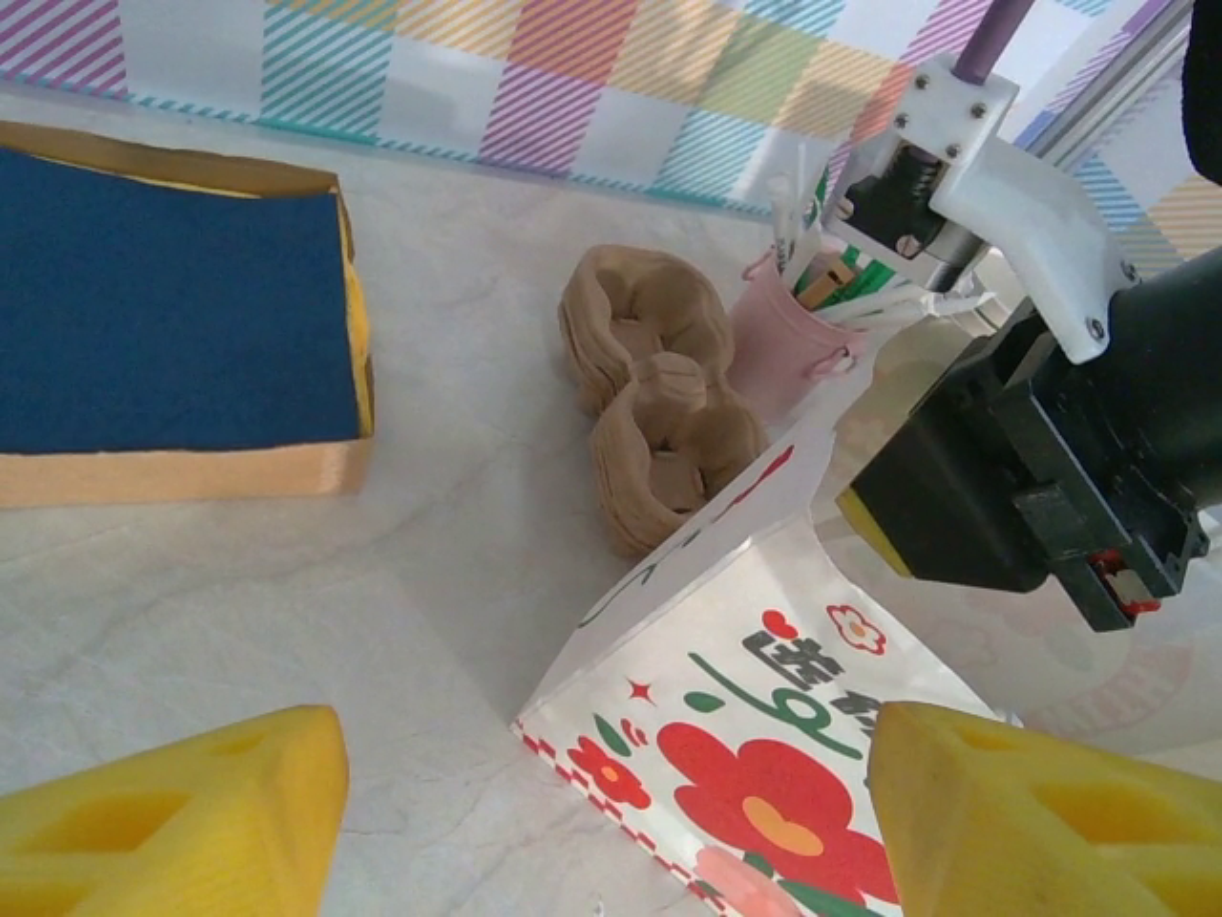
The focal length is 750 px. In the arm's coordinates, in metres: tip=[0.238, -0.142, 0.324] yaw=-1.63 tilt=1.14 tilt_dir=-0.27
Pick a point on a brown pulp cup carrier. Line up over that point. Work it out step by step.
Brown pulp cup carrier: at (659, 392)
Spot straight below the gripper: below the picture
Error right in the picture ≈ 0.132 m
Error up in the picture ≈ 0.278 m
Picture right, in the arm's axes = (cos(yaw), sin(yaw)) = (cos(-1.63), sin(-1.63)) = (-0.059, -0.998)
Picture up, in the arm's axes = (-sin(yaw), cos(yaw)) = (0.998, -0.059)
Move = error right × picture right + error up × picture up = 0.132 × (-0.059, -0.998) + 0.278 × (0.998, -0.059) = (0.270, -0.148) m
Target = tip + move = (0.238, -0.142) + (0.270, -0.148) = (0.508, -0.290) m
Length of the move = √(0.270² + (-0.148)²) = 0.308 m
Lined up before moving (within 0.02 m)? 0.308 ≥ 0.02, so no
